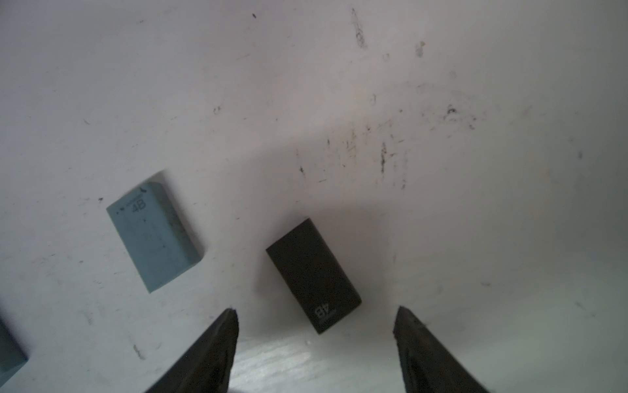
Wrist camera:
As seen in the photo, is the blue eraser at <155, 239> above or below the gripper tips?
Above.
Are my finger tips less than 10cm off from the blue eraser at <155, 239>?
yes
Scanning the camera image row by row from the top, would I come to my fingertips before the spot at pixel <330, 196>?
No.
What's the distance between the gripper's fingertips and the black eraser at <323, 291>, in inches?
About 0.5in.
